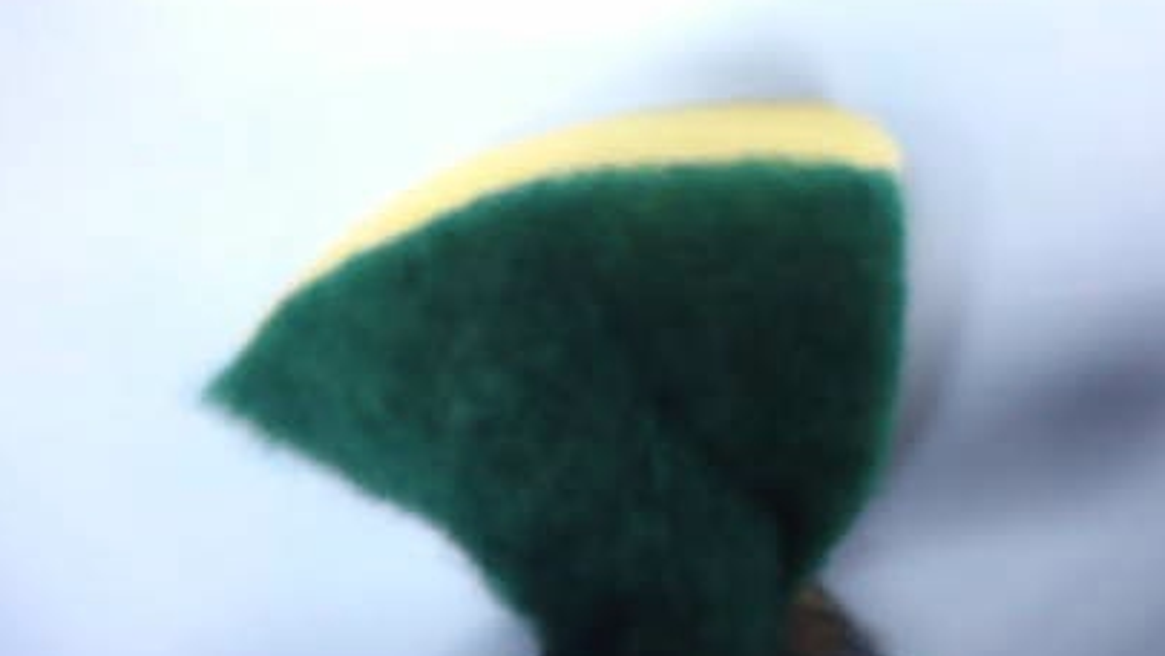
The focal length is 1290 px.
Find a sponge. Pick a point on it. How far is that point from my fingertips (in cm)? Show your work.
Where the fingertips would meet: pixel (706, 574), depth ≈ 13.4 cm
Sponge: pixel (611, 343), depth ≈ 11.8 cm
Forward = object depth - fingertip depth = 11.8 - 13.4 = -1.6 cm
Right of the fingertips ≈ -0.9 cm
Down from the fingertips ≈ -2.4 cm
Distance = sqrt(forward^2 + right^2 + down^2) = sqrt((-1.6)^2 + (-0.9)^2 + (-2.4)^2) = 3.0 cm
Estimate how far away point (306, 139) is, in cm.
13.5
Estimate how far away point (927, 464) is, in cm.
15.1
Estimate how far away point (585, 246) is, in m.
0.121
